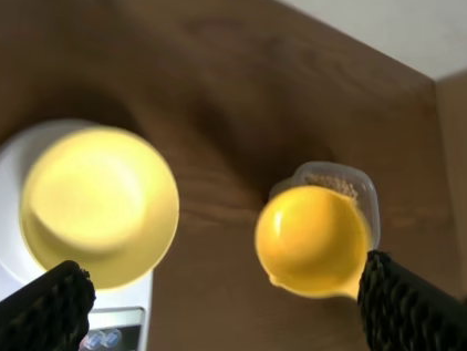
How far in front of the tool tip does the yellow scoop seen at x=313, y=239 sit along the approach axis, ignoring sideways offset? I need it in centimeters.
approximately 10.7 cm
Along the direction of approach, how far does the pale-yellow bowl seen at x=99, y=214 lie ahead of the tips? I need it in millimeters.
approximately 179 mm
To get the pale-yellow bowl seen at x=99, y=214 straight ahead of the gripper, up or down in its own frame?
down
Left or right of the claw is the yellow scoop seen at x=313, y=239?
right
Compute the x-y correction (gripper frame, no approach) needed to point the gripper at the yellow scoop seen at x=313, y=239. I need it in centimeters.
5.5 cm right, then 7.6 cm down
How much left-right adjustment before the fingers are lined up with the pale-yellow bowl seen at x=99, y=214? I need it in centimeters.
10.7 cm left
